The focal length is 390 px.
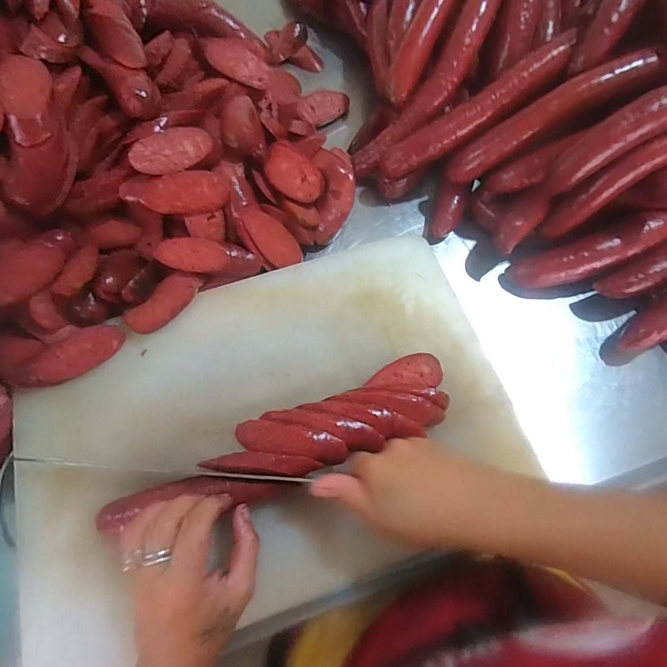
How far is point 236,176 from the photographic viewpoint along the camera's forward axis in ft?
1.380

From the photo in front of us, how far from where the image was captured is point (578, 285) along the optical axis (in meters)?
0.422

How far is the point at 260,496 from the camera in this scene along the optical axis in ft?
1.051

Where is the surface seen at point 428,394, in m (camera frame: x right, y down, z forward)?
(0.082, 0.053, 0.340)

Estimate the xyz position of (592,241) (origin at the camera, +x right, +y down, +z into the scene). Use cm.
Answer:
(26.8, -9.6, 40.9)

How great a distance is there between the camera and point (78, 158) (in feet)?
1.189

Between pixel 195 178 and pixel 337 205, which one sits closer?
pixel 195 178

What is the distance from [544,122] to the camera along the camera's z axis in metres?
0.388

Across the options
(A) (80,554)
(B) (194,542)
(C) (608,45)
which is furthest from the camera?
(C) (608,45)

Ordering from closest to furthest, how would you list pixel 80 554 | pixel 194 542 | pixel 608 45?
pixel 194 542
pixel 80 554
pixel 608 45

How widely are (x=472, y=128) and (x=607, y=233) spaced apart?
0.582 ft

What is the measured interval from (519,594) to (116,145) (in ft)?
1.703

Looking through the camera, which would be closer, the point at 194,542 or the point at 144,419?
the point at 194,542

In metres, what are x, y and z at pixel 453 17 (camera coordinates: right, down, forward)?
(0.132, -0.345, 0.431)

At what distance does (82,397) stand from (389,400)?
0.925ft

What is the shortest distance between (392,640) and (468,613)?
0.060m

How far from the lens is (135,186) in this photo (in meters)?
0.369

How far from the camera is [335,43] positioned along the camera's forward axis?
0.600 metres

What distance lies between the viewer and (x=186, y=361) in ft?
1.266

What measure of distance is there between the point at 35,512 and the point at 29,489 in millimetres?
20

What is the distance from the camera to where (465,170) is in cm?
43.7

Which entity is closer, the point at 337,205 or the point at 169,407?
the point at 169,407

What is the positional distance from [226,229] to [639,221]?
42.5cm
